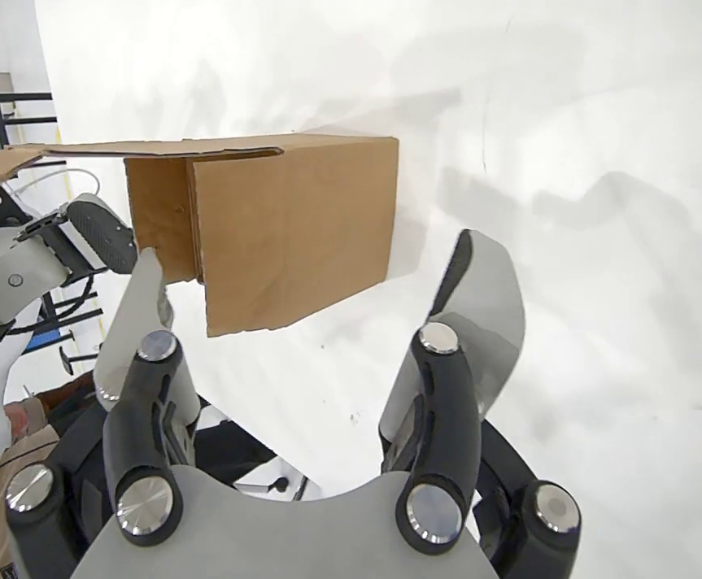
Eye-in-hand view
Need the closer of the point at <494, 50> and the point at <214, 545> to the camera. point at <214, 545>
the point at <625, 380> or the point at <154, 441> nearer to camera point at <154, 441>
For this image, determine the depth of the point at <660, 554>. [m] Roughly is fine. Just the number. 0.18
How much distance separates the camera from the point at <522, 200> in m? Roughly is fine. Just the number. 0.17
